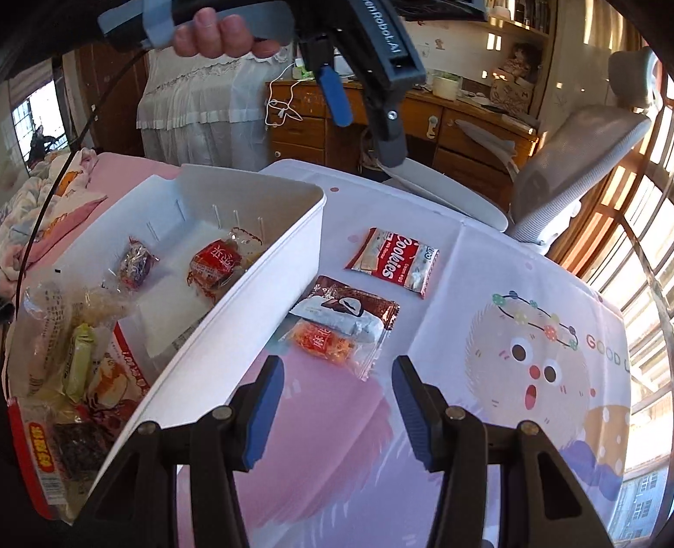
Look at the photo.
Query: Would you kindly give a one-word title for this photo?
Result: Snacks
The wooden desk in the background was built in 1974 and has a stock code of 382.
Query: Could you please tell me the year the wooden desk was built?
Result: In 1974.
Query: distance from camera to the small orange packet located at (328,347)? Use a full sentence.
Result: The distance from the camera to the small orange packet located at (328,347) is 19.3 cm.
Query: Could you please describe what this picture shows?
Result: A gripper is held over a table with a few packaged snacks on it, beside a white container holding more packets, in a room with a wooden desk and a chair.
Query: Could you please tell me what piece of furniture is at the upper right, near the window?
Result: It is a grey office chair.
